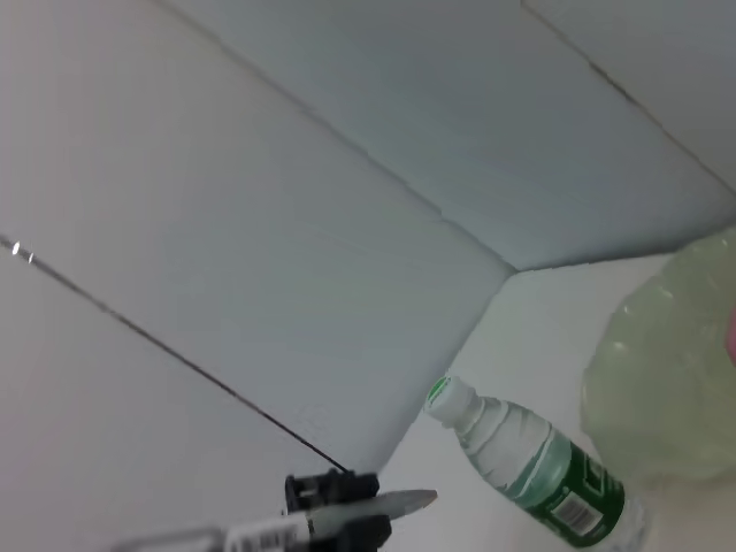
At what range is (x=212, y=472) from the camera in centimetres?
88.5

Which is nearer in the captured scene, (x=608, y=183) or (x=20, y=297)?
(x=608, y=183)

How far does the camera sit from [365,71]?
2.473 ft

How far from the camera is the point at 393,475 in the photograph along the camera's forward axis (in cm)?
88.4

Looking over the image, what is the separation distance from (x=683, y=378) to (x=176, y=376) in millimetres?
590

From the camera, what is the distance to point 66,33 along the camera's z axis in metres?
0.842

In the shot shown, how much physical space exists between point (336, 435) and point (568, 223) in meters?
0.408

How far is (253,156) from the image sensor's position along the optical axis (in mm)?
898

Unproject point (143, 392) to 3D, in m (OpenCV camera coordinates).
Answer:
(-0.287, 0.142, 0.865)

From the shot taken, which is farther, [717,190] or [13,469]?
[13,469]

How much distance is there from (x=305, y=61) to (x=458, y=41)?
0.244 metres

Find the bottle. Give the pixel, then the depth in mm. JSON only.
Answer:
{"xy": [530, 464], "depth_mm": 467}

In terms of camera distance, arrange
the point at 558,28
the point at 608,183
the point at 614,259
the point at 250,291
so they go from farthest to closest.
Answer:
the point at 250,291
the point at 614,259
the point at 608,183
the point at 558,28

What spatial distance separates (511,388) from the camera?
78.2 cm

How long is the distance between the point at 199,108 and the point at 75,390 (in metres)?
0.377

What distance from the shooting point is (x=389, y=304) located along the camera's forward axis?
0.946m

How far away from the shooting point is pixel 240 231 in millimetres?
896

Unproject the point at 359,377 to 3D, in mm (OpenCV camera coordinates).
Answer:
(-22, 135, 938)
